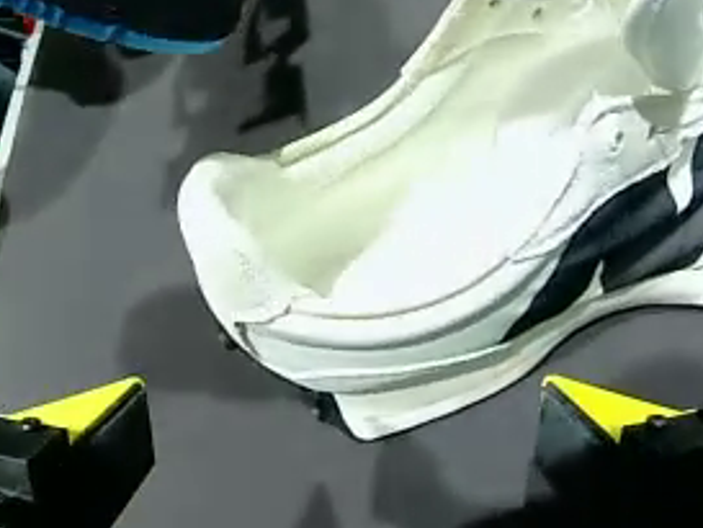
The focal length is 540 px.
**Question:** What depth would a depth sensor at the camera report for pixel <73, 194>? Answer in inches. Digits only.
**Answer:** 15.0

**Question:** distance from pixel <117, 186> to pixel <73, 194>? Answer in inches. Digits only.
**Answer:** 2.0

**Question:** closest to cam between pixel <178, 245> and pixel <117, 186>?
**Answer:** pixel <178, 245>

